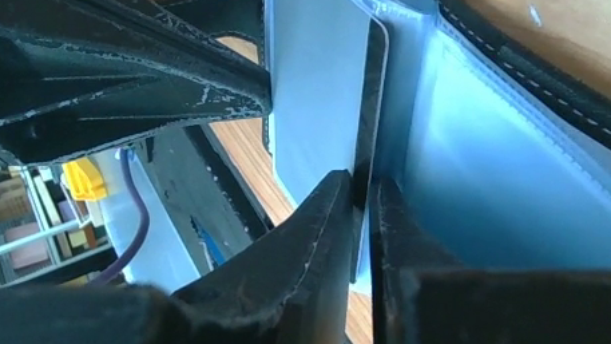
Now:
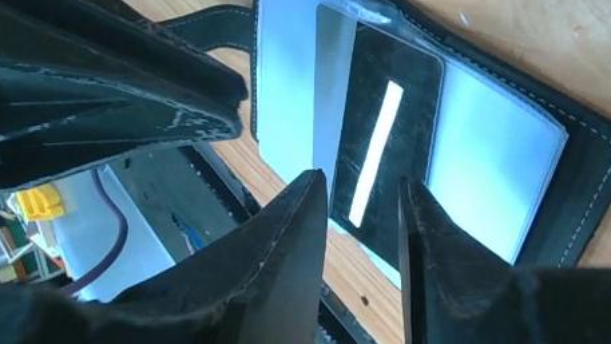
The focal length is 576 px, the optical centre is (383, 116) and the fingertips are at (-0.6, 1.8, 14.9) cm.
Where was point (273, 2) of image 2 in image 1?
out of view
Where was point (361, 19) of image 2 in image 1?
[379, 13]
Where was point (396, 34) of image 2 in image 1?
[427, 36]
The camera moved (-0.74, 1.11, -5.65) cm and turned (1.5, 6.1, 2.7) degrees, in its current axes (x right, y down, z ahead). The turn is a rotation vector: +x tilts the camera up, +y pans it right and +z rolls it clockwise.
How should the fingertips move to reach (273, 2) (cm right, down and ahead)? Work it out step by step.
In image 1: out of view, so can't triangulate
Estimated depth ~ 21.5 cm
Right of the camera = (x - centre x) * depth / focal length = (273 - 383) * 21.5 / 576 = -4.1 cm
Down from the camera = (y - centre y) * depth / focal length = (2 - 116) * 21.5 / 576 = -4.3 cm
Offset = (right, down, depth) - fingertips = (-4.1, -4.3, 21.5) - (-0.6, 1.8, 14.9) = (-3.5, -6.1, 6.6) cm
Between the fingers? no
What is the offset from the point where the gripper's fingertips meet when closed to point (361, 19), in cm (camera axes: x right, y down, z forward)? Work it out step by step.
In image 1: (379, 13)
Lens distortion: small
Without the rotation = (379, 13) rotated by (-1.5, -6.1, -2.7) degrees = (313, 30)
Parallax in x = 313 - 361 = -48 px
Pixels from centre = 313 - 383 = -70 px
Depth = (focal length * move right - pixels from centre * move ahead) / parallax = (576 * (-0.74) - (-70) * (-5.65)) / (-48) = (-426.24 - 395.5) / (-48) = -821.74 / (-48) = 17.1 cm
Right of the camera = (x - centre x) * depth / focal length = (361 - 383) * 17.1 / 576 = -0.7 cm
Down from the camera = (y - centre y) * depth / focal length = (19 - 116) * 17.1 / 576 = -2.9 cm
Offset = (right, down, depth) - fingertips = (-0.7, -2.9, 17.1) - (-0.6, 1.8, 14.9) = (-0.1, -4.7, 2.2) cm
Between the fingers? no
